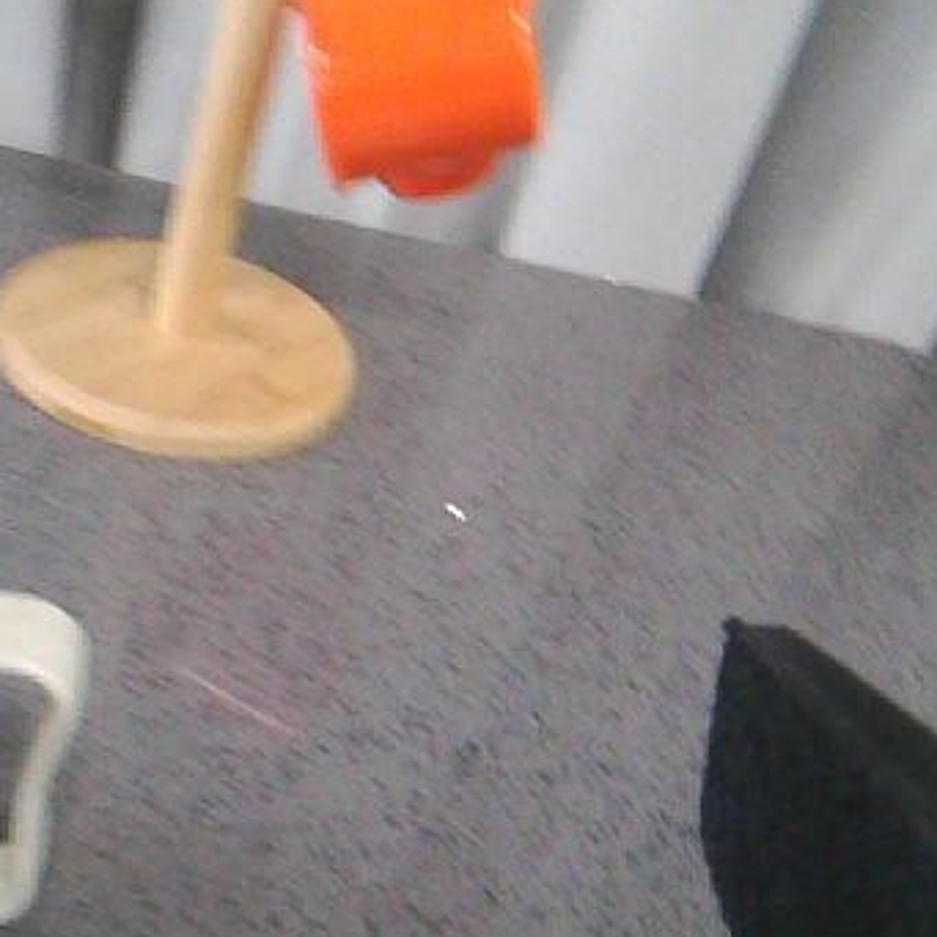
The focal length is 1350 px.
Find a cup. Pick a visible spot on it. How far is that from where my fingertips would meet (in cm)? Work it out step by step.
Where the fingertips would meet: pixel (355, 765), depth ~ 11.7 cm
Cup: pixel (419, 42), depth ~ 40.7 cm
Forward = object depth - fingertip depth = 40.7 - 11.7 = 29.0 cm
Right of the fingertips ~ 2.6 cm
Down from the fingertips ~ -13.8 cm
Distance = sqrt(forward**2 + right**2 + down**2) = sqrt(29.0**2 + 2.6**2 + (-13.8)**2) = 32.2 cm
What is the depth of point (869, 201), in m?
0.62
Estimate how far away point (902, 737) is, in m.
0.09
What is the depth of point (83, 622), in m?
0.37
